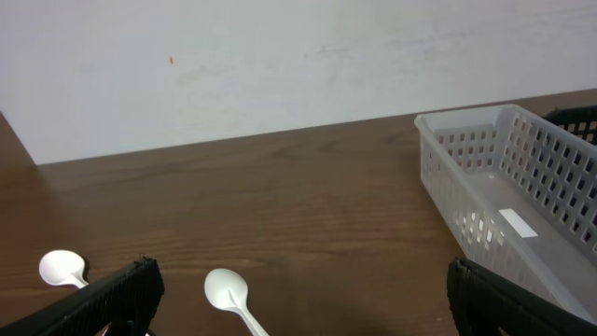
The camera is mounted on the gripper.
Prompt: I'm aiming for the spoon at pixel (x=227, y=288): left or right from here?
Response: left

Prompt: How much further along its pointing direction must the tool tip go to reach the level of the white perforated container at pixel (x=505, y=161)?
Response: ~28.1 centimeters

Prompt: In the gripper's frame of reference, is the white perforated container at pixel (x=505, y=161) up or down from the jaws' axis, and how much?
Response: down 9.1 centimeters

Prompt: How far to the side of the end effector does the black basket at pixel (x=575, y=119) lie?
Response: right 32.6 centimeters

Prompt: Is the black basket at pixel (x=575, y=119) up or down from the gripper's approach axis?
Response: down

